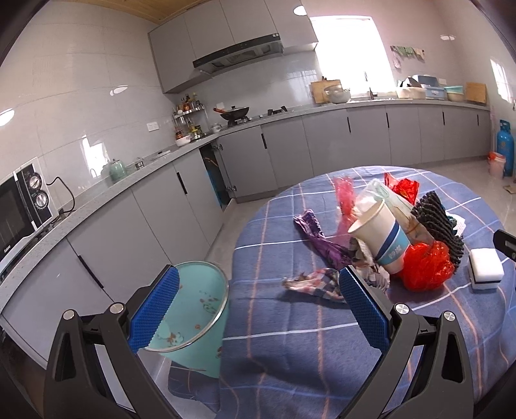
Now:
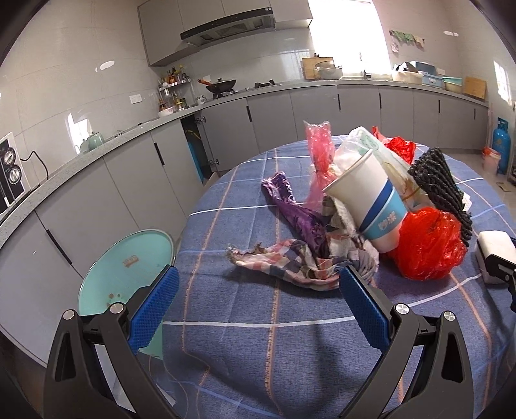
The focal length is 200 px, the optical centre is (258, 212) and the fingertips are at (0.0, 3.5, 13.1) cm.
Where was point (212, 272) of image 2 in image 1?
[268, 296]
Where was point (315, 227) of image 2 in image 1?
[344, 258]
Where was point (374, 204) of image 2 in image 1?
[386, 241]
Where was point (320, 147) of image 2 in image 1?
[345, 196]
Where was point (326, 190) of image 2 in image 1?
[351, 233]
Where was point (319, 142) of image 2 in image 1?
[344, 191]
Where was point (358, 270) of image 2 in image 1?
[375, 287]
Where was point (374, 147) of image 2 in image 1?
[385, 195]
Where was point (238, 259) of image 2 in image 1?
[290, 285]
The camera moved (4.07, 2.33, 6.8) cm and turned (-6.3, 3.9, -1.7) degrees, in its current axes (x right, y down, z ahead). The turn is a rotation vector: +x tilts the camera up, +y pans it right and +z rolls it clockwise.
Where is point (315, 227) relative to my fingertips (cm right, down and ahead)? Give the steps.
Same point in image 1: (344, 258)
Lens distortion: too large to triangulate
Depth by eye ≈ 19.4 cm
Right of the camera ≈ 5.8 cm
Down from the camera ≈ 1.5 cm
Offset = (right, down, depth) - fingertips = (5.8, 1.5, 19.4) - (0.0, 3.5, 13.1) = (5.8, -2.0, 6.3) cm
If I closed now, would that point be between the fingertips? no
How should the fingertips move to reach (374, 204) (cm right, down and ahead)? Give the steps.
Same point in image 1: (386, 241)
Lens distortion: too large to triangulate
Depth by eye ≈ 14.9 cm
Right of the camera ≈ 9.9 cm
Down from the camera ≈ -0.7 cm
Offset = (right, down, depth) - fingertips = (9.9, -0.7, 14.9) - (0.0, 3.5, 13.1) = (9.9, -4.2, 1.8) cm
If I closed now, would that point be between the fingertips? no
